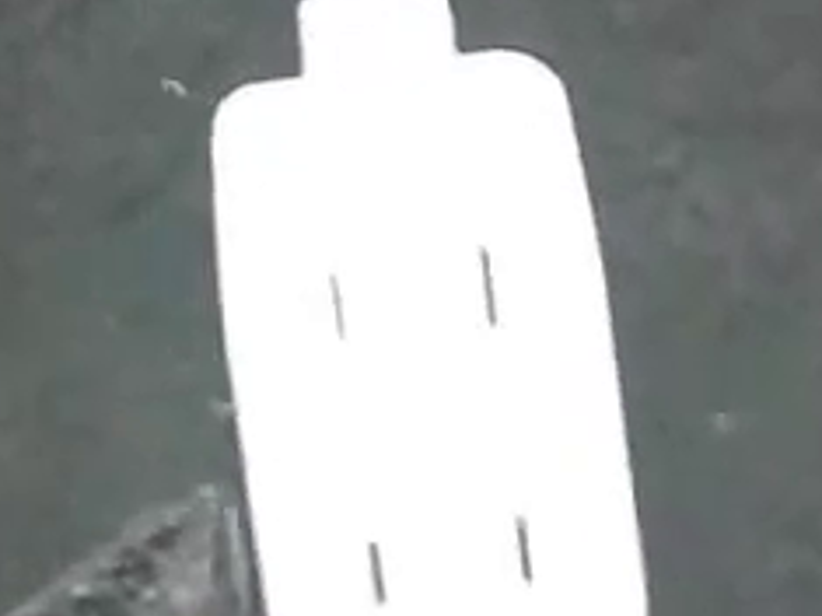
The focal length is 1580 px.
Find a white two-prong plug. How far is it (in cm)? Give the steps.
Position in the image: (404, 211)
Endpoints: (227, 357), (605, 307)
Apparent size = sqrt((605 - 227)^2 + (357 - 307)^2) = 381 px
Physical size: about 3.1 cm
Depth = focal length * physical size / apparent size = 1580 * 3.1 / 381 = 12.9 cm
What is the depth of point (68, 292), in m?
0.145
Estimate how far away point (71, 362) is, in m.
0.145
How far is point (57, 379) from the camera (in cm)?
14.5
